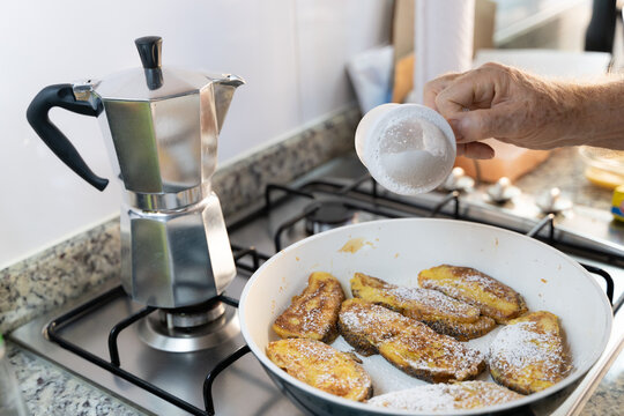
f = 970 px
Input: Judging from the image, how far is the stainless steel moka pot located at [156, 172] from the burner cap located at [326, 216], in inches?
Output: About 9.2 in.
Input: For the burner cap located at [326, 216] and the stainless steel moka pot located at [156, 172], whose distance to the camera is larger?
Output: I'd go with the burner cap.
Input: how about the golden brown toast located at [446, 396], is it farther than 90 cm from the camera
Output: no
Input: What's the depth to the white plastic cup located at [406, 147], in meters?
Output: 0.719 m or so.
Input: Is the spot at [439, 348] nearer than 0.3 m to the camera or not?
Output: no
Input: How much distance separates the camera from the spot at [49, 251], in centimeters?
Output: It's roughly 81.4 cm from the lens.
